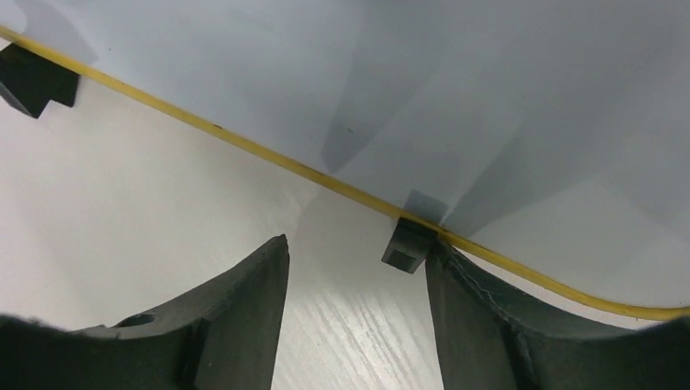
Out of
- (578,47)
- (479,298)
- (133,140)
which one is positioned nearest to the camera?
(479,298)

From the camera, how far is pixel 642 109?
0.141 meters

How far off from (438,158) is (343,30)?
60 mm

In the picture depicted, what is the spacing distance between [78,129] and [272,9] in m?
0.096

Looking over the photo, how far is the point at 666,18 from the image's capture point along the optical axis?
0.136m

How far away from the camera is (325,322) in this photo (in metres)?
0.171

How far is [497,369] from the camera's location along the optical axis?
0.073 metres

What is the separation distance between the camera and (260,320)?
0.349 ft

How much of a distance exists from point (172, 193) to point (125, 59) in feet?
0.187

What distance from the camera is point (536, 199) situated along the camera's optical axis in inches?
5.96

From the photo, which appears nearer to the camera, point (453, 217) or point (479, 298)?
point (479, 298)

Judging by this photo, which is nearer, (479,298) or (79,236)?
(479,298)

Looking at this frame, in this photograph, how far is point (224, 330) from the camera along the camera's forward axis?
0.258 feet

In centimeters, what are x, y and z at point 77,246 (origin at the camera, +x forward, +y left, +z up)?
(18.2, 11.8, -2.3)

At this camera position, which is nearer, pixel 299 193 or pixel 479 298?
pixel 479 298

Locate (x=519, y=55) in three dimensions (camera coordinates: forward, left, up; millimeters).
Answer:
(145, -64, 51)

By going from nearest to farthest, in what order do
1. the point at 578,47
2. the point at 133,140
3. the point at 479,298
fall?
the point at 479,298, the point at 578,47, the point at 133,140

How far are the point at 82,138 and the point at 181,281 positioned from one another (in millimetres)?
73

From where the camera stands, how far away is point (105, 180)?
17.5 centimetres

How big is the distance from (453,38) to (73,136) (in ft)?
0.526

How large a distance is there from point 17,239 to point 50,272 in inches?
0.83

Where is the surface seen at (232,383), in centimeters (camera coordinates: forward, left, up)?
(8.3, 2.3, -3.9)

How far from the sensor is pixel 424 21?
0.484 ft
